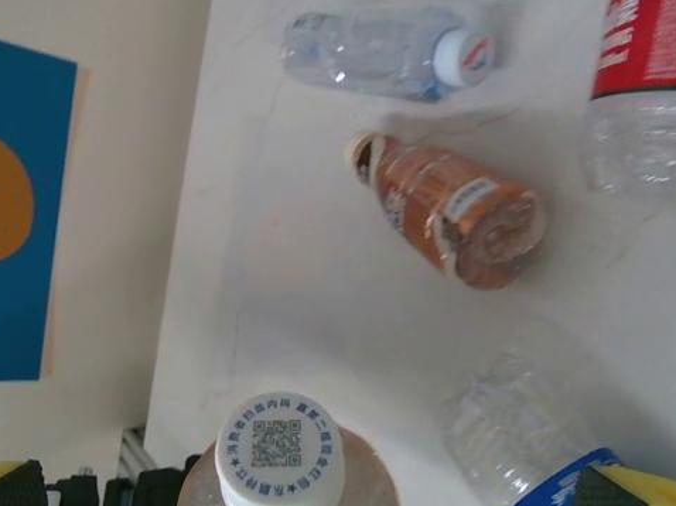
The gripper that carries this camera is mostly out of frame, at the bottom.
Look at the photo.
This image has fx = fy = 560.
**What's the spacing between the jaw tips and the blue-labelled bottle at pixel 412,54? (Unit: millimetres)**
300

